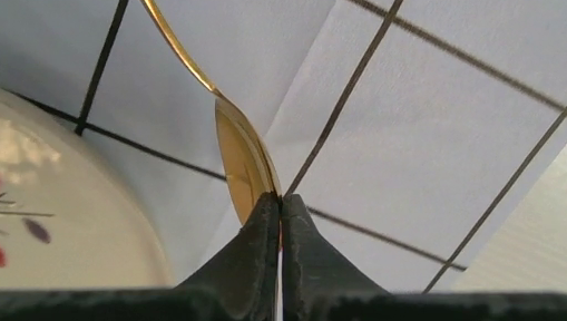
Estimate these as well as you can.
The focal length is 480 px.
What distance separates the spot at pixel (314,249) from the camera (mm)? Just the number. 97
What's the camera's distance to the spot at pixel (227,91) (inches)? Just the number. 6.7
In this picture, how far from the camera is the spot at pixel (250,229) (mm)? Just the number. 111
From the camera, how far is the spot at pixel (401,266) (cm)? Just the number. 21.7
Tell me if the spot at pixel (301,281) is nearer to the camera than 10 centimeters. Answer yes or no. yes
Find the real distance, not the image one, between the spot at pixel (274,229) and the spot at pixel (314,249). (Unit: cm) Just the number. 1.6
